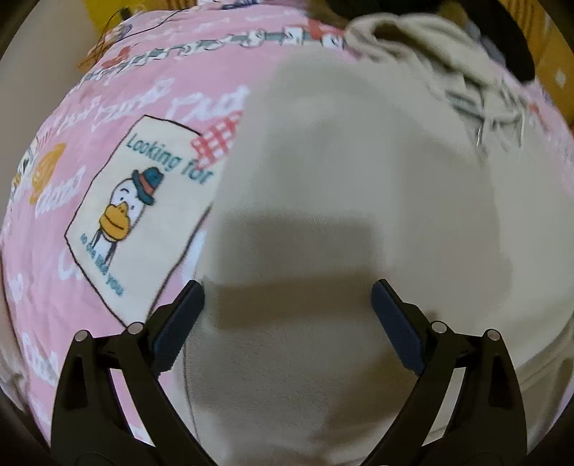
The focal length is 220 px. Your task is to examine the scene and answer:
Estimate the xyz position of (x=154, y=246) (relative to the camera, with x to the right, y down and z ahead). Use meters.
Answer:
(-0.105, 0.018, 0.150)

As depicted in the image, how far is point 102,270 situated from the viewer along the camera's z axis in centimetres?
14.2

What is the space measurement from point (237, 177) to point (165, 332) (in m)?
0.10

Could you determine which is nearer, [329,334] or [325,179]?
[329,334]

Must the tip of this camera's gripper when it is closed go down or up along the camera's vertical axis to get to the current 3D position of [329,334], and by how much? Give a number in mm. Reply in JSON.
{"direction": "down", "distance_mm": 24}

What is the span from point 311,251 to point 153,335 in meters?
0.09

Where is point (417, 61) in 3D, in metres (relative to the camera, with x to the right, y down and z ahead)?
(0.172, -0.216, 0.198)

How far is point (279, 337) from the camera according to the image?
0.11m

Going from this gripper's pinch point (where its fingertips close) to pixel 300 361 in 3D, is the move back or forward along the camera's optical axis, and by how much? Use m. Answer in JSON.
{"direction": "back", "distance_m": 0.029}

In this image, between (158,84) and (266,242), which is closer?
(266,242)

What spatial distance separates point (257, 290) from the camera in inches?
4.51

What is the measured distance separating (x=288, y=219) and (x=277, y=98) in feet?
0.34

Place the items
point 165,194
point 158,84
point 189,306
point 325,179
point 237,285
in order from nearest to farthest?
point 189,306, point 237,285, point 325,179, point 165,194, point 158,84

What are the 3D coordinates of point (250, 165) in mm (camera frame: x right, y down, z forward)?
(-25, -38, 140)

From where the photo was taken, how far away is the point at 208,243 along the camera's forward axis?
125 millimetres

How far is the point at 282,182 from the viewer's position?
0.14 metres

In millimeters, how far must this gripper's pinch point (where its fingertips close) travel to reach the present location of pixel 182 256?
79

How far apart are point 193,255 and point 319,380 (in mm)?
116

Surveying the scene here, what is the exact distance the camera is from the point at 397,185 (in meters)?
0.14

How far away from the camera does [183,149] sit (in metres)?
0.19

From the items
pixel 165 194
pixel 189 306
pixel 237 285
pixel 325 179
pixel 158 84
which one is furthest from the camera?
pixel 158 84

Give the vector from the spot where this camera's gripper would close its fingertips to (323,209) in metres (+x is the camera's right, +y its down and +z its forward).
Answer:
(0.021, -0.043, 0.000)

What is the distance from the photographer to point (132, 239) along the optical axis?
15.3 cm

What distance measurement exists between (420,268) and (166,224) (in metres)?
0.18

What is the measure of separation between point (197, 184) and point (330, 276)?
4.99 inches

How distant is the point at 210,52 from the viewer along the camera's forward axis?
26.3 cm

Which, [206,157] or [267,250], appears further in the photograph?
[206,157]
